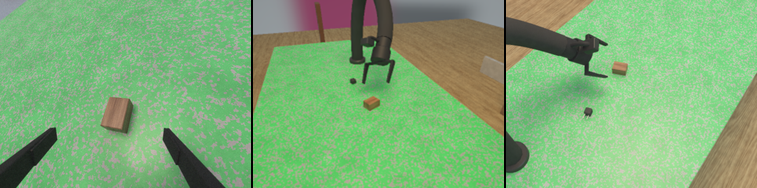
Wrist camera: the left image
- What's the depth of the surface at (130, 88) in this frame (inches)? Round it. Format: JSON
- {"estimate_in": 9}
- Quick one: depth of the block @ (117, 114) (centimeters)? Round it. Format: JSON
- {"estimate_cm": 18}
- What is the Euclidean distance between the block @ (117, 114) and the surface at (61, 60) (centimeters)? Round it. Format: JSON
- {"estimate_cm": 27}
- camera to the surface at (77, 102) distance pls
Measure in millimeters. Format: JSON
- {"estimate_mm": 254}
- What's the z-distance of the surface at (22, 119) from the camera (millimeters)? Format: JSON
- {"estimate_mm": 275}
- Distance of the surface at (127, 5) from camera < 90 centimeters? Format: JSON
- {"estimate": true}
